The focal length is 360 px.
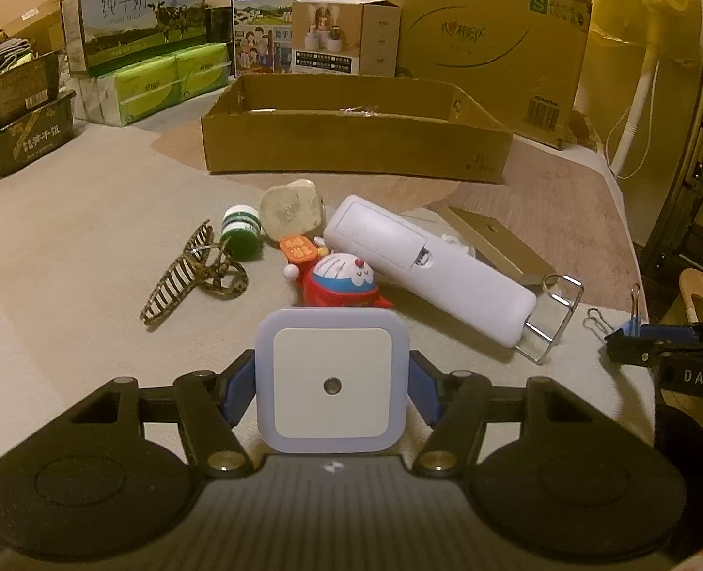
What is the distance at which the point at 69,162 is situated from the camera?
0.384 m

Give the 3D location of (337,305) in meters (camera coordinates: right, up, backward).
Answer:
(-0.008, -0.011, -0.206)

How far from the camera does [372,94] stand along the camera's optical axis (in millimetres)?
498

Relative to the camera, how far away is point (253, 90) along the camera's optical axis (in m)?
0.478

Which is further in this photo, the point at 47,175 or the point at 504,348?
the point at 47,175

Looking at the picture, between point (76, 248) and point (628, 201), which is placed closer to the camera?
point (76, 248)

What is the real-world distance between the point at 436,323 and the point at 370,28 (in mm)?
453

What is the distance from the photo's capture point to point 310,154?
35.2cm

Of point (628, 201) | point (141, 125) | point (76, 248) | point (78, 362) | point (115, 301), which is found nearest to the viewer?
point (78, 362)

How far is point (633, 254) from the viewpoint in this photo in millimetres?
323

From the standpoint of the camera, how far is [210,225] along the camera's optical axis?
0.296 meters

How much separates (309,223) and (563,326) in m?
0.209

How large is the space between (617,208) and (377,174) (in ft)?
1.134

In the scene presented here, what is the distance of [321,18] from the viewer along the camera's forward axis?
1.431ft

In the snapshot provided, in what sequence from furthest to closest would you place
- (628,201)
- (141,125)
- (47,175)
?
(628,201) > (141,125) > (47,175)

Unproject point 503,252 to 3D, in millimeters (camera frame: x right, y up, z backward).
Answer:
(107, 22, -238)

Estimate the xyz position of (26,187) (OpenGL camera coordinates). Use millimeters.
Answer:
(-451, 131, -336)

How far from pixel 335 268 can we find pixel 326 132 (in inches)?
7.47

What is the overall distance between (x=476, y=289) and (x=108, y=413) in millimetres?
199

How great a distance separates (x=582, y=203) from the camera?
15.28 inches

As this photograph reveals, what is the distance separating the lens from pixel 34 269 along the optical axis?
235 millimetres

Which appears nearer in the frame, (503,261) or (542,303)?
(503,261)

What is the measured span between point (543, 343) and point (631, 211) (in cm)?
109.0
